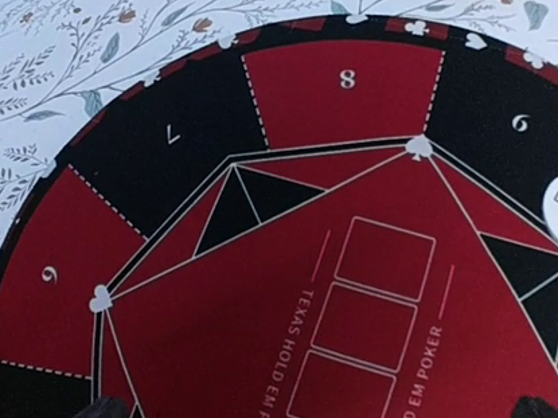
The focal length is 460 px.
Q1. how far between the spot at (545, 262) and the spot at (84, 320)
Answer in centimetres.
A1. ~25.9 cm.

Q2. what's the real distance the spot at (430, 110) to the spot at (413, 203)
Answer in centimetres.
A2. ~6.1 cm.

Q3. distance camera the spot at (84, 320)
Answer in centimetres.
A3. ~24.7 cm.

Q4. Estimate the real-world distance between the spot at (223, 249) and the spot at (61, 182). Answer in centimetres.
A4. ~12.9 cm.

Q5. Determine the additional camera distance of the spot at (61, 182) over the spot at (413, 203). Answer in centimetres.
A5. ~4.7 cm.

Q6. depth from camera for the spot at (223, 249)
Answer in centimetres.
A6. ~24.9 cm.

